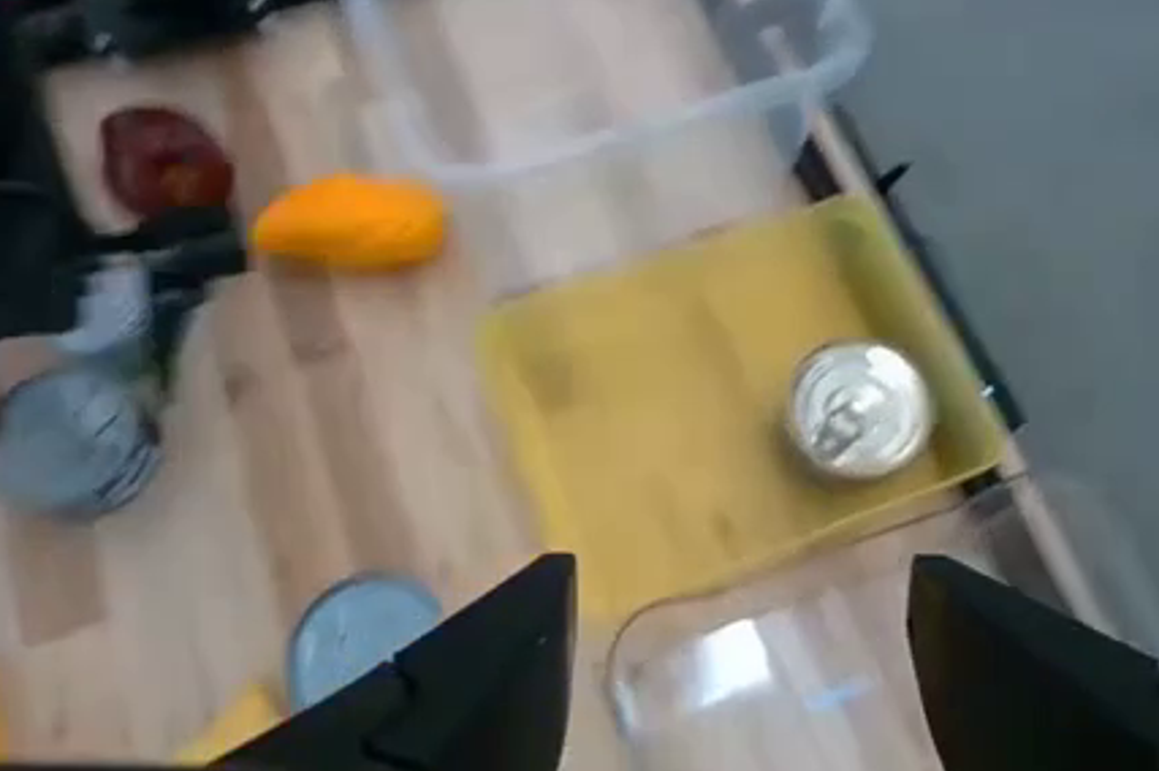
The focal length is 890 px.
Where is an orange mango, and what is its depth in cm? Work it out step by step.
Position in the image: (346, 218)
Edge pixels: (257, 215), (446, 234)
Apparent span = √((446 − 257)² + (234 − 215)²) = 190 px
Actual span ≈ 11.5 cm
Depth = focal length × actual span / apparent span = 890 × 11.5 / 190 = 53.9 cm
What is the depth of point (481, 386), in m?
0.55
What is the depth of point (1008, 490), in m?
0.52
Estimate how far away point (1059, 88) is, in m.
1.78
